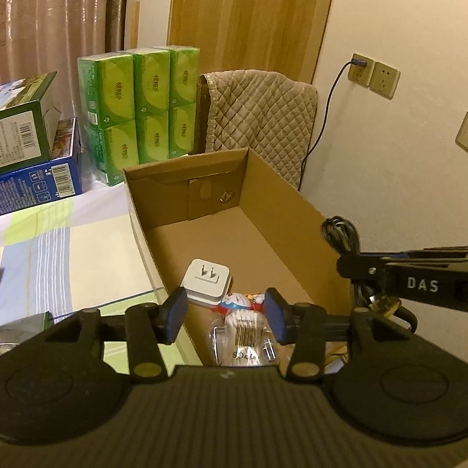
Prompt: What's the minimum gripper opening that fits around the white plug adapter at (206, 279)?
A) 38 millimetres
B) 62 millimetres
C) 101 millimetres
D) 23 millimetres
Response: B)

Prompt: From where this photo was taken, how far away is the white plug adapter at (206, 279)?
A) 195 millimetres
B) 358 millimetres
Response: B)

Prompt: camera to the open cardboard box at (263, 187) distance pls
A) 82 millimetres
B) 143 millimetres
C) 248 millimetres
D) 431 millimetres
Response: D)

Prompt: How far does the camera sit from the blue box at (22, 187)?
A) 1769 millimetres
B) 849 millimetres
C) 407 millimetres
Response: C)

